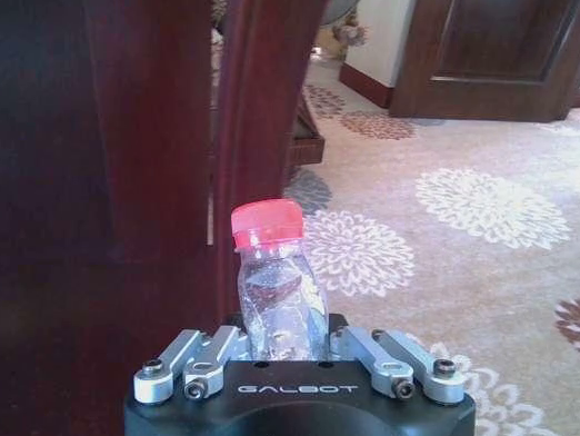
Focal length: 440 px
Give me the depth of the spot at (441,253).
1110 mm
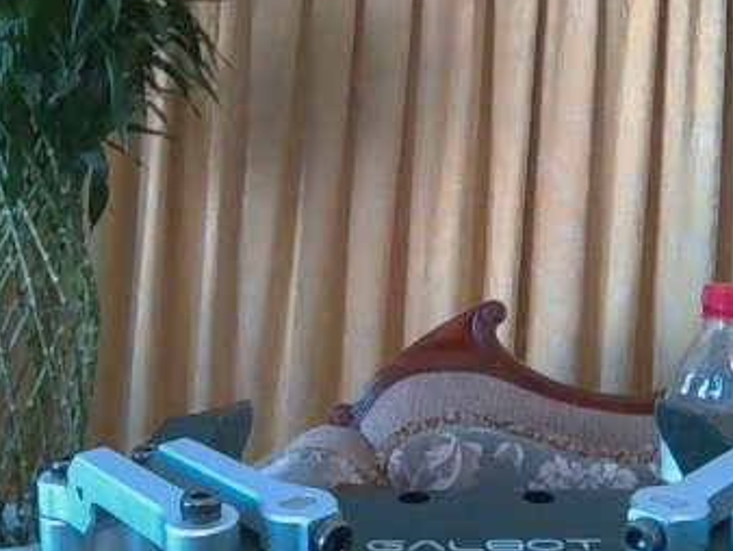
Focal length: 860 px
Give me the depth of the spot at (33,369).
2017 mm
